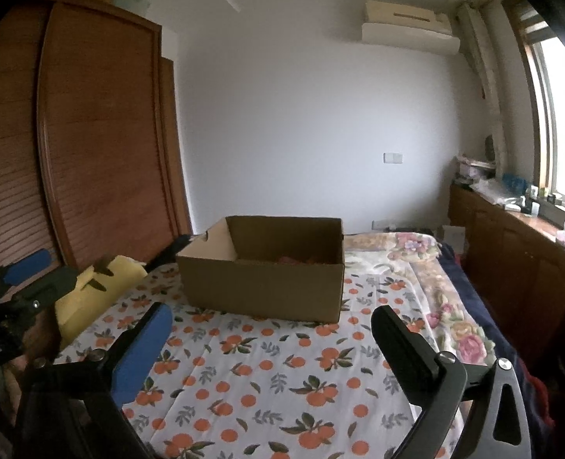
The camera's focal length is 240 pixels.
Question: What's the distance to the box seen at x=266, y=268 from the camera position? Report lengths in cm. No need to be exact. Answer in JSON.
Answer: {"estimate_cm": 39}

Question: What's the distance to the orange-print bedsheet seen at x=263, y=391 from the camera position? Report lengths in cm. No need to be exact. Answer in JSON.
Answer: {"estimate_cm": 28}

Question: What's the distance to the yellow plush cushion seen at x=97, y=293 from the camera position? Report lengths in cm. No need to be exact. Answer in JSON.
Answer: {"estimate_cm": 57}

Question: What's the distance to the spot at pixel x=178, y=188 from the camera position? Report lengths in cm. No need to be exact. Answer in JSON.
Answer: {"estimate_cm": 215}

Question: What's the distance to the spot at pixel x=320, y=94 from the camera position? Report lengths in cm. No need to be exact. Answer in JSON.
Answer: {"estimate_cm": 179}

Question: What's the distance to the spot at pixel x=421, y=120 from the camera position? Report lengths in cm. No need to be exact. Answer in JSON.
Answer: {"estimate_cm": 167}

